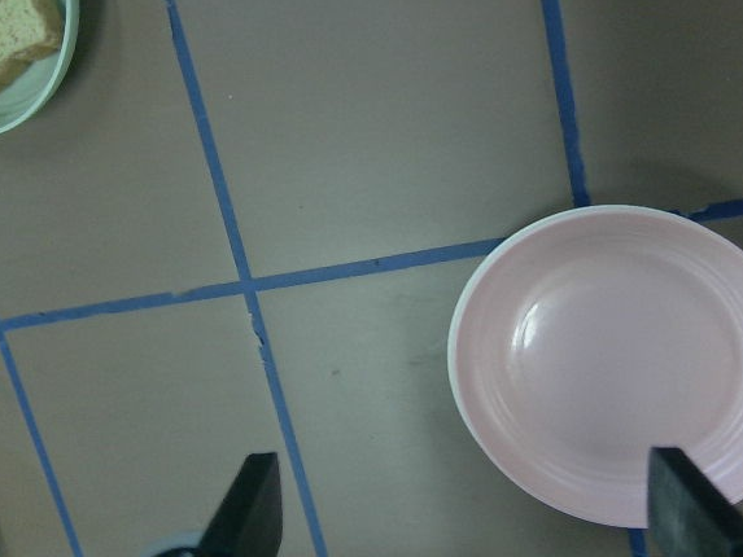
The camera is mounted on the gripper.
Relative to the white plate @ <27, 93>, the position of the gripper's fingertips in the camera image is lower.
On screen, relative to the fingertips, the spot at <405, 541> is lower.
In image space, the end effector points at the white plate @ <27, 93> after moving up.
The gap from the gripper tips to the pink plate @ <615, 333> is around 9.9 inches.
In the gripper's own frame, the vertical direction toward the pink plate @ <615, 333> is down.
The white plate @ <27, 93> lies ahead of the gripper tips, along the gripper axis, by 11.6 inches.
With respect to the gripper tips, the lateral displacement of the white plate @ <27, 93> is 11.7 inches to the left.
